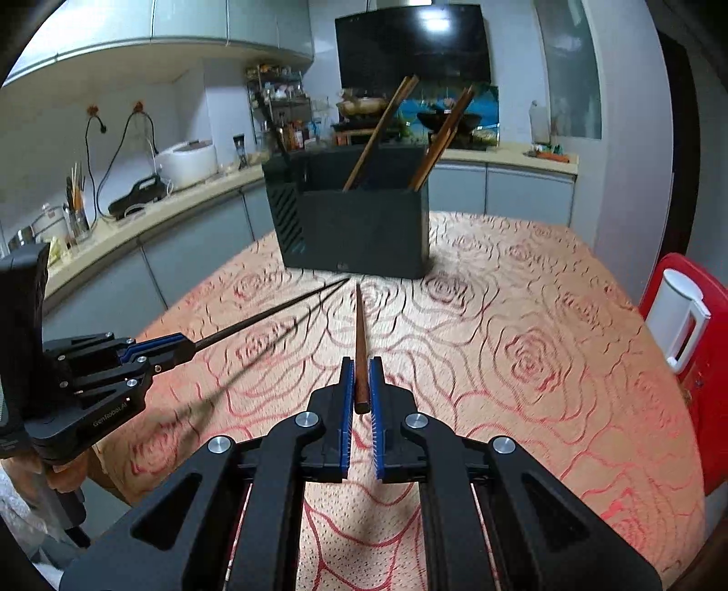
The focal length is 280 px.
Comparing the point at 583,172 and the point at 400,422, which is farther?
the point at 583,172

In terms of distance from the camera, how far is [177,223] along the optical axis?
0.666 m

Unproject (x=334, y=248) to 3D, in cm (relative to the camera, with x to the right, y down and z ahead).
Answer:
(-3.5, -6.5, 36.4)

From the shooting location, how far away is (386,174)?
1.059 ft

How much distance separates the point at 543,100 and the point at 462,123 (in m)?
0.629

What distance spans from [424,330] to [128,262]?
2.386 feet

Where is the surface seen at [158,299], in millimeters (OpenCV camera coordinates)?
(-575, 3, 642)

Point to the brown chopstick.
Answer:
(361,345)

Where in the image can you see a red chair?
(701, 363)

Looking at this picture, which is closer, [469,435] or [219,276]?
[469,435]

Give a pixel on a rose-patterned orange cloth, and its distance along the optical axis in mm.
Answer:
[523, 354], 223 mm

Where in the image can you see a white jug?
(680, 313)

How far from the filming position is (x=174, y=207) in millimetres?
635

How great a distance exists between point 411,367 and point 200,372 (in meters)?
0.205

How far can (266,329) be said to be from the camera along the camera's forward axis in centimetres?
29.4

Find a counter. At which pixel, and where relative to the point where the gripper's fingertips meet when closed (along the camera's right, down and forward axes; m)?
[150,218], offset (-0.562, -0.249, 0.439)

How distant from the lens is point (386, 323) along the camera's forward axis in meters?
0.283

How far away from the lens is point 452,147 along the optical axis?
3.456 ft

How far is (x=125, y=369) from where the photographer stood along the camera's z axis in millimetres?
125

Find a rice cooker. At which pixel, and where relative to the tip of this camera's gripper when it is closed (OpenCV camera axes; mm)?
[187,161], offset (-723, -603, 766)

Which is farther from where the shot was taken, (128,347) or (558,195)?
(558,195)

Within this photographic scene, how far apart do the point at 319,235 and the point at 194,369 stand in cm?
22.7

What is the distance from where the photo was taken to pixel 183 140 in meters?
1.095
